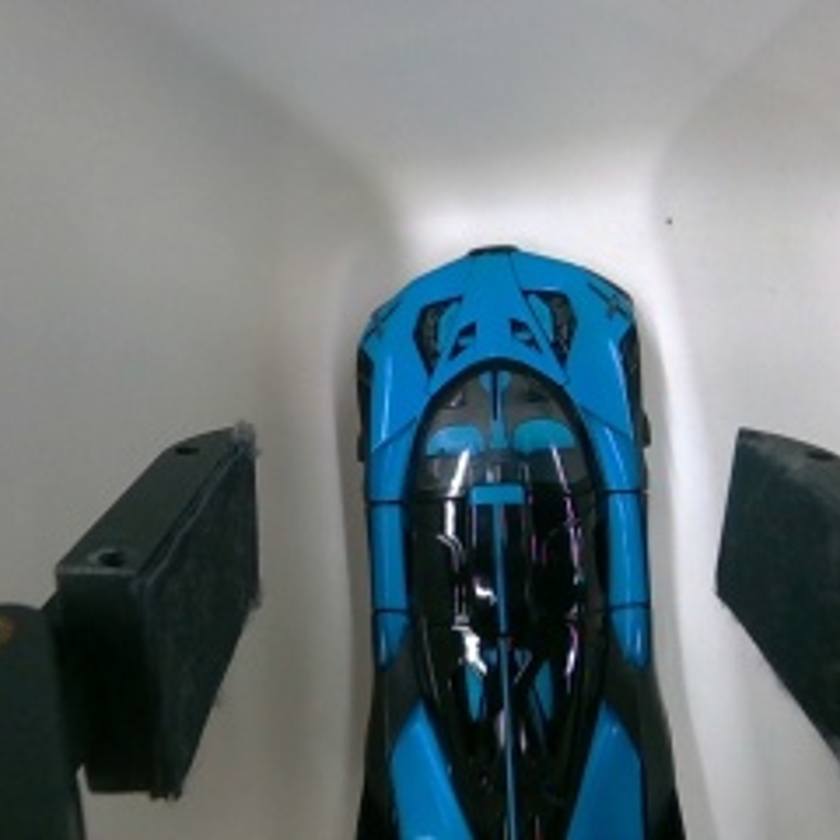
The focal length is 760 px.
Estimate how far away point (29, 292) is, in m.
0.234
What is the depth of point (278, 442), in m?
0.212
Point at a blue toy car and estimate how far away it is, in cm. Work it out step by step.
Pixel: (516, 740)
Opposite edges: (372, 544), (645, 544)
Span in pixels = 645 − 372 = 273 px
Actual span ≈ 6.1 cm
Distance from the camera = focal length × actual span ÷ span in pixels = 760 × 6.1 ÷ 273 = 17.0 cm
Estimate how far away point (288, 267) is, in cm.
21.9
